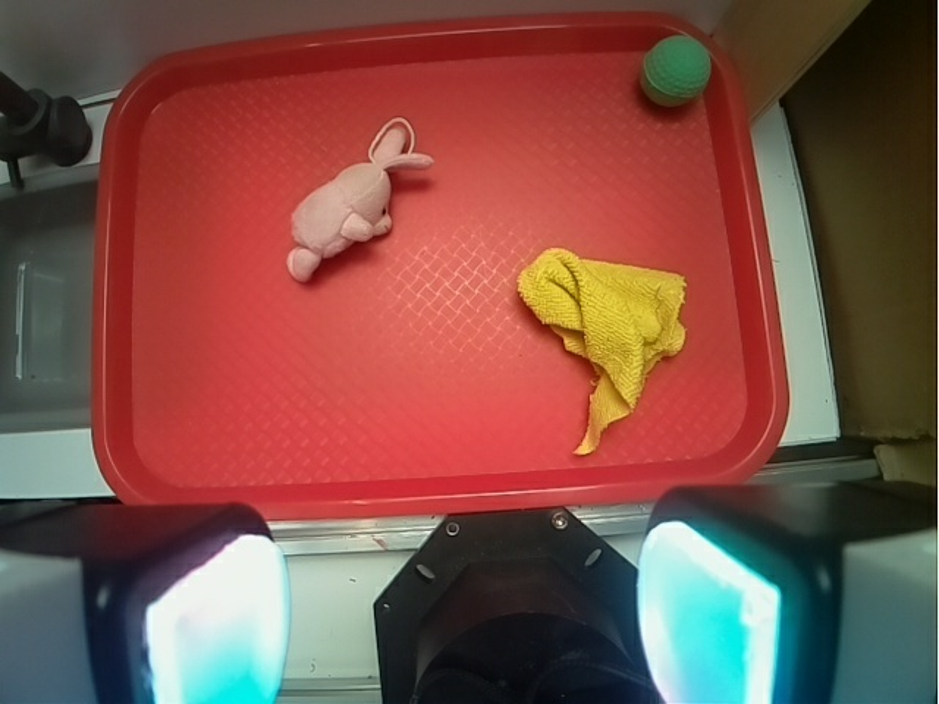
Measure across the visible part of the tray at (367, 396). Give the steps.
Real size ≈ 43.8 cm
Edges: (96, 287), (766, 248)
Apparent size = sqrt((766 - 96)^2 + (287 - 248)^2) = 671 px
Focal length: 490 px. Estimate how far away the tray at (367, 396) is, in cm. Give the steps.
Depth = focal length * real size / apparent size = 490 * 43.8 / 671 = 32.0 cm
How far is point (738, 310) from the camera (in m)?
0.309
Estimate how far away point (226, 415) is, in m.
0.312
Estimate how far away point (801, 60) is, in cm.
24.3
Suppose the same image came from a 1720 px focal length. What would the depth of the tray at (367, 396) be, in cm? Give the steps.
Depth = focal length * real size / apparent size = 1720 * 43.8 / 671 = 112.3 cm
